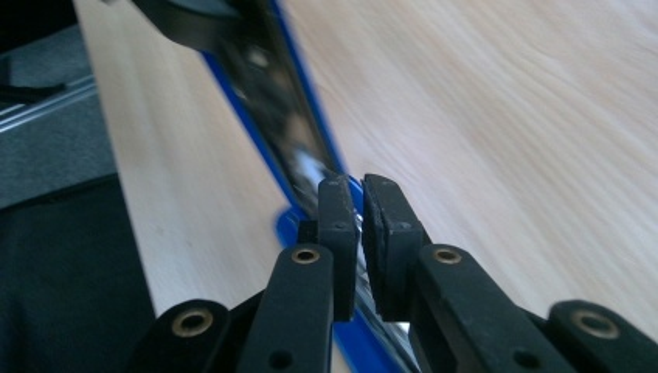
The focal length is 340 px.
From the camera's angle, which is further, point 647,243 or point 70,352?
point 70,352

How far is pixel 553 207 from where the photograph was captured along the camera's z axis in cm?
16.5

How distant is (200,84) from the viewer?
8.49 inches

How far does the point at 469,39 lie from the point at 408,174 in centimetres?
10.3

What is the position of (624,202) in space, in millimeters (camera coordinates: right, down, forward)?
(145, 8, 163)

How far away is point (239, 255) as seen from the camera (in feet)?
0.556

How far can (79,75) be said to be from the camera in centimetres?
109.3

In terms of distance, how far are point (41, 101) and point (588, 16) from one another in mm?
1380

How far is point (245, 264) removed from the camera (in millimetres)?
167

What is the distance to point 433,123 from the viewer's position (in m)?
0.189

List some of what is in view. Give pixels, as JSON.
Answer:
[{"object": "metal strip", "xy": [272, 94]}]

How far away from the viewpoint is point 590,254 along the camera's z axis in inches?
6.12

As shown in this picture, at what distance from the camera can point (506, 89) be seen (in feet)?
0.637

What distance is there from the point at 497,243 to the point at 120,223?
22.8cm

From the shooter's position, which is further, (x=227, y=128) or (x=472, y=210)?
(x=227, y=128)

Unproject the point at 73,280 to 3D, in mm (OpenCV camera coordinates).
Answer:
(-157, 58, 207)

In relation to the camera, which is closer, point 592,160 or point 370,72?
point 592,160

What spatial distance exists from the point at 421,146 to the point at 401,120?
2.0 centimetres
